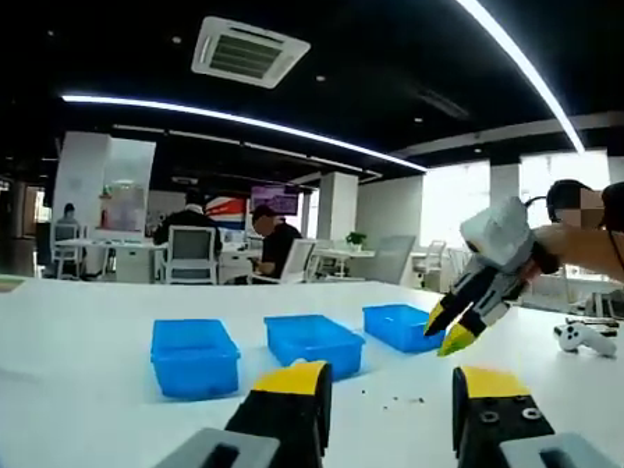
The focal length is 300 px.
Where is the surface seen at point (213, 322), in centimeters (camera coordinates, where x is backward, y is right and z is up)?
(-49.2, -18.2, -15.4)

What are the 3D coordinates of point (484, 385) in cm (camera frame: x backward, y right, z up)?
(-7.6, 5.4, -5.2)

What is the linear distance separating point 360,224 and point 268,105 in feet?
9.941

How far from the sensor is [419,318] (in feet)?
2.025

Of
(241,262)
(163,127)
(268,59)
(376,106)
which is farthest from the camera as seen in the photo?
(163,127)

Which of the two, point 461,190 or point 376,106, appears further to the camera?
point 461,190

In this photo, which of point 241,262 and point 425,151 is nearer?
point 241,262

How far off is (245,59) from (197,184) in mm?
3532

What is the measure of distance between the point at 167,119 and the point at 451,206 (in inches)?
187.87

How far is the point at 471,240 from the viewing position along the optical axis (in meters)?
0.306

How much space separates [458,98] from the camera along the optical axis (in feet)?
9.128

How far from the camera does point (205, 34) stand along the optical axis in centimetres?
184.0

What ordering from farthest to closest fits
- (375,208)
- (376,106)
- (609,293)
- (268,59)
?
(375,208) > (376,106) > (268,59) > (609,293)

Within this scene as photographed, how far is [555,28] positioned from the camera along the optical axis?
4.240 ft

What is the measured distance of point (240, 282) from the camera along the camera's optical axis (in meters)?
2.496

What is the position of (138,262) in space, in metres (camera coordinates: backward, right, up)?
(-2.666, -1.829, -0.287)

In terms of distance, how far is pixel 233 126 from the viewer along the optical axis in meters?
4.222

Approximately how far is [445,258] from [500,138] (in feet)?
6.597

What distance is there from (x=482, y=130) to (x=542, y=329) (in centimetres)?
377.9

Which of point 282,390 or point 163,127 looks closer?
point 282,390

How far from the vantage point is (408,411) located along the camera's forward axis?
0.305 meters

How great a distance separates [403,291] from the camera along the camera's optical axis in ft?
3.817

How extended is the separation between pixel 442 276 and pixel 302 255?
8.717 ft
